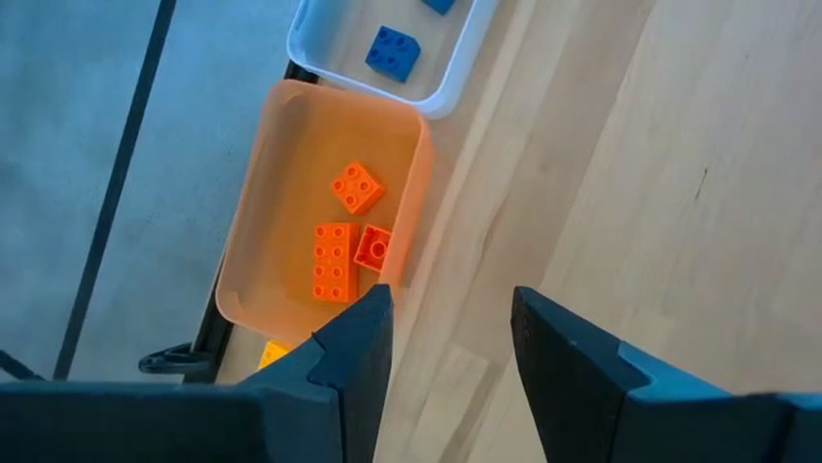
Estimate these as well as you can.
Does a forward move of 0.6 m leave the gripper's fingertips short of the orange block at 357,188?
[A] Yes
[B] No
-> [B]
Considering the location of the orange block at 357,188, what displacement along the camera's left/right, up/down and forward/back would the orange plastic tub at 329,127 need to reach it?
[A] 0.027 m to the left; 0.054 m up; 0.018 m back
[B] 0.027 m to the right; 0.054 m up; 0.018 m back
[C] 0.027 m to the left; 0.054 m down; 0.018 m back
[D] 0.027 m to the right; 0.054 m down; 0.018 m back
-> [D]
